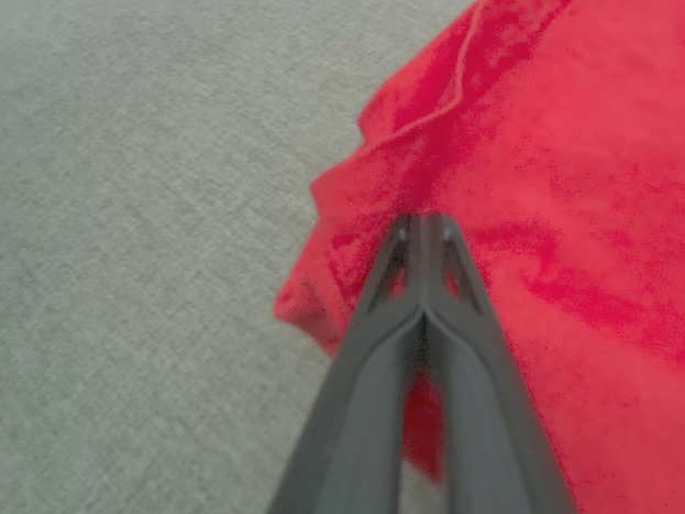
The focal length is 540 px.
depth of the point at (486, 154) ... 11.7 cm
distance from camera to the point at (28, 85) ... 24.3 cm
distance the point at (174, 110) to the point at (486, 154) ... 13.4 cm
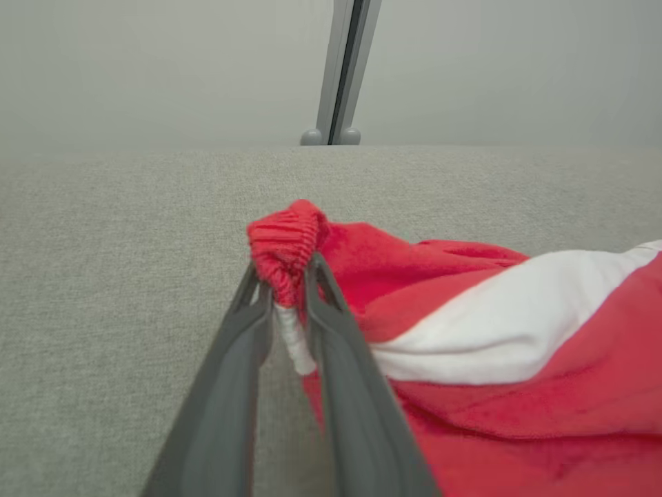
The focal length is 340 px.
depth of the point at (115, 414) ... 12.4 cm
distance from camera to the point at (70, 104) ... 45.1 cm
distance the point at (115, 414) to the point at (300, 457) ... 7.4 cm
